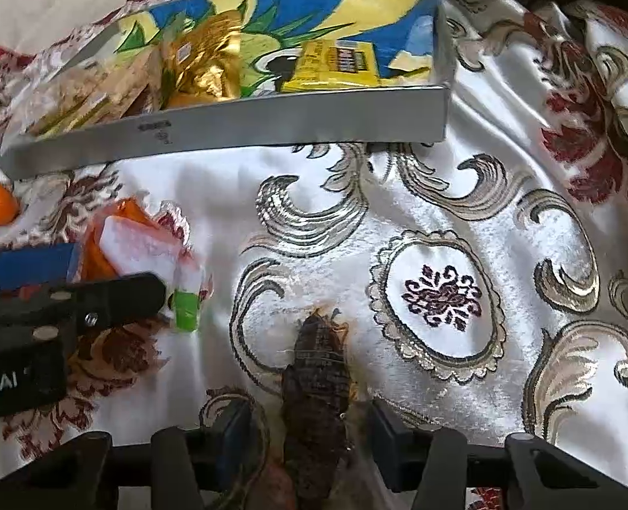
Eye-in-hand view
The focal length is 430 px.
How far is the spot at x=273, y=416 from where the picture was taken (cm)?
15.3 cm
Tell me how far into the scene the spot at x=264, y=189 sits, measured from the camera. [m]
0.217 m
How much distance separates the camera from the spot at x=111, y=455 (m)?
0.075 m
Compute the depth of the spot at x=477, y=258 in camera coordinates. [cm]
19.9 cm
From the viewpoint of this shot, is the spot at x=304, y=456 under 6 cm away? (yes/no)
no
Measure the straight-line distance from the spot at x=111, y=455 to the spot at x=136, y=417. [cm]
9.3 cm
